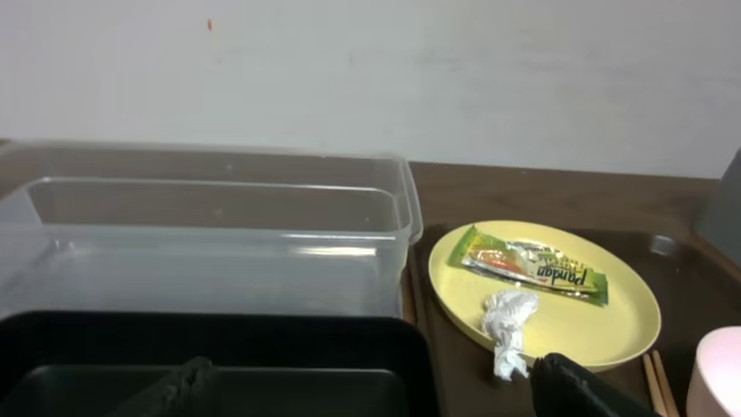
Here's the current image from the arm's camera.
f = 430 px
The round yellow plate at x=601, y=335 is positioned to the gripper's right.
